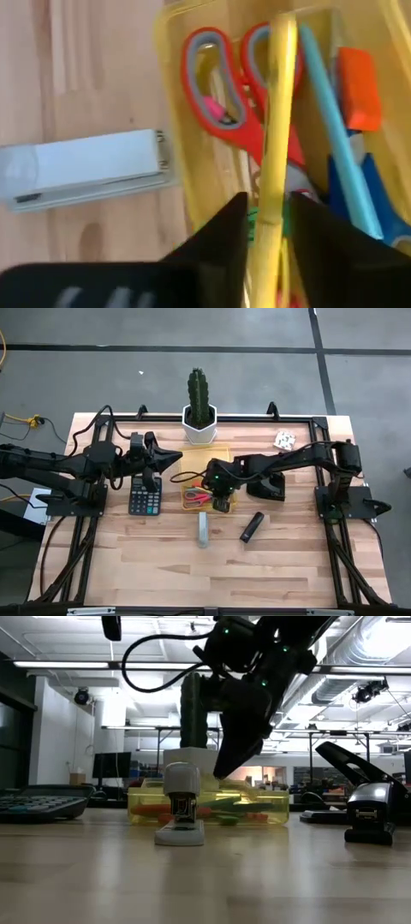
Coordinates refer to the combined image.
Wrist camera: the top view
In the gripper's frame of reference, is the orange eraser seen at <359, 86> up or down from the jaws' axis, and how much? Give it in centimetres. No need to be exact.
4 cm up.
Is the gripper pointing at the red-handled scissors seen at <227, 86> tightly enough, meaning within 3 cm? Yes or no?
No.
How far does the light blue pen seen at <330, 113> sit to either side of the jaws? Give it in centimetres. No need to be exact.
3 cm to the right.
Does the extended centerline of the gripper come within 1.3 cm of the yellow pencil seen at <276, 129>? Yes or no?
No.
What translation of the gripper, in its own frame, lands the fingertips on the white stapler seen at <95, 167>? Give it in centimetres. No need to be exact.
9 cm to the left / 0 cm up / 3 cm forward.
What horizontal-and-vertical displacement aligns the gripper with the blue-handled scissors seen at <381, 213>? Give it in centimetres. No need to be exact.
6 cm to the right / 2 cm down.
Figure out if the end effector must move up or down in its own image frame to point at the light blue pen seen at <330, 113>.
Up.
